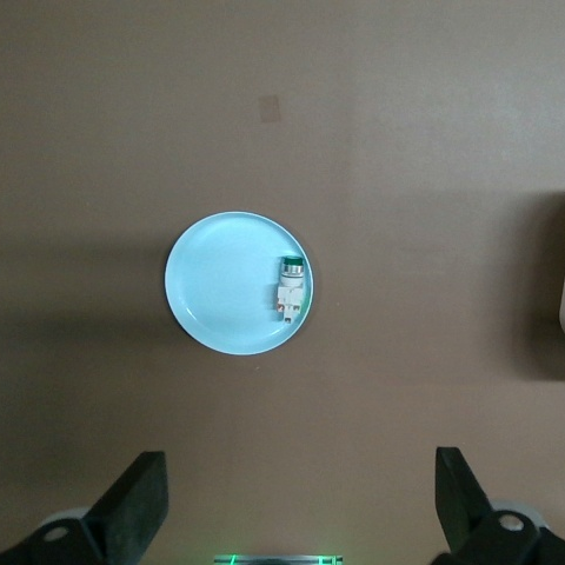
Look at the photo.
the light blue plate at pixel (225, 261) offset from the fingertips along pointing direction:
41.8 cm
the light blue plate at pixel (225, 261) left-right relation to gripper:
Left
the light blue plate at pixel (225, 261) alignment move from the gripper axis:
12.5 cm to the left, 5.8 cm up
